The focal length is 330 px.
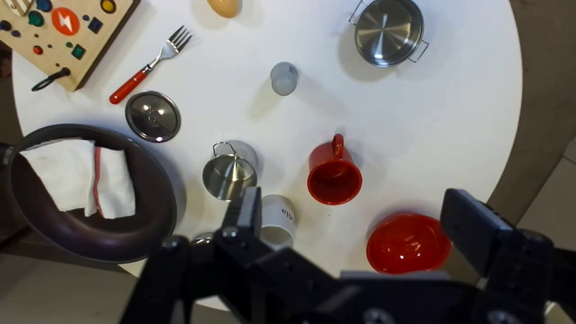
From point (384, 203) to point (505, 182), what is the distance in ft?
3.712

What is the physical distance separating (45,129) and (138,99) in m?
0.162

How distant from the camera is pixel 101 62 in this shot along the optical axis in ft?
1.768

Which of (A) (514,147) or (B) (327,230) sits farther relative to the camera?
(A) (514,147)

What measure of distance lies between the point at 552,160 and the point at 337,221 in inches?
50.36

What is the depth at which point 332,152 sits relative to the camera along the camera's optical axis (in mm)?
566

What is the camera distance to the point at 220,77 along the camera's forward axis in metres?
0.552

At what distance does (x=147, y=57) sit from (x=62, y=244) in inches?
16.79

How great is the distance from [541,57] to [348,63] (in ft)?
3.668

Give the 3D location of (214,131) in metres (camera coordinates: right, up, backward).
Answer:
(-0.133, 0.056, -0.599)

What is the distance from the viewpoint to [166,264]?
3.87 inches

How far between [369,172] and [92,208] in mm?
528

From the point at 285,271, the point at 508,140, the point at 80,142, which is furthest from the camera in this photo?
the point at 508,140

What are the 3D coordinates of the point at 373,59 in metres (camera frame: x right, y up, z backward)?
(0.130, 0.158, -0.505)

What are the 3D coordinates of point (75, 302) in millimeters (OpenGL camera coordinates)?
(-878, -579, -1367)

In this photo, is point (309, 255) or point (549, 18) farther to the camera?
point (549, 18)

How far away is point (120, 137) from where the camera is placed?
55.8 cm

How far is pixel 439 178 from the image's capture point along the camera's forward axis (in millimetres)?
644

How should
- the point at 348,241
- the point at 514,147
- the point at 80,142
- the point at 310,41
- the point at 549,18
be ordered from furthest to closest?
1. the point at 514,147
2. the point at 549,18
3. the point at 348,241
4. the point at 80,142
5. the point at 310,41

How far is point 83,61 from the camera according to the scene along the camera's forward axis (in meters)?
0.511

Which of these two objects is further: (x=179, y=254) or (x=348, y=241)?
(x=348, y=241)

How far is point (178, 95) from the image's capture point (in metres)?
0.566

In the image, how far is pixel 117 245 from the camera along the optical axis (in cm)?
68.2
